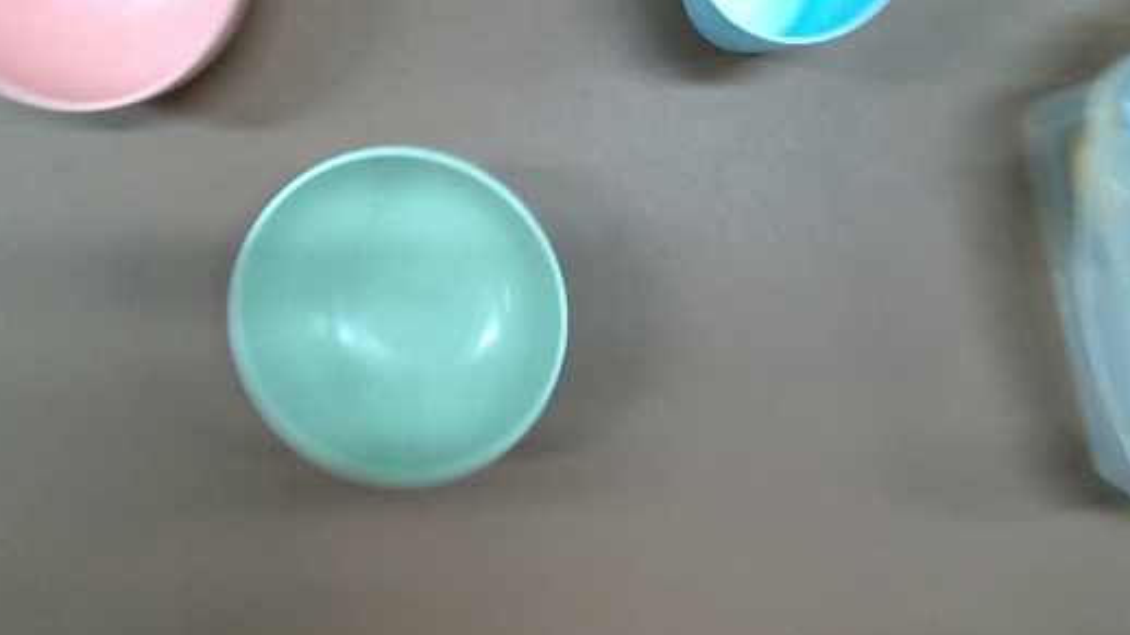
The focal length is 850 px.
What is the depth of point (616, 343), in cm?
39.5
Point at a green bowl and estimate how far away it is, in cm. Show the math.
Location: (398, 284)
Edges: (230, 316), (566, 316)
Size in pixels = 566 - 230 = 336 px
True size: about 13.9 cm
Depth = focal length * true size / size in pixels = 850 * 13.9 / 336 = 35.2 cm
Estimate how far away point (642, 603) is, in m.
0.421
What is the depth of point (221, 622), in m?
0.423
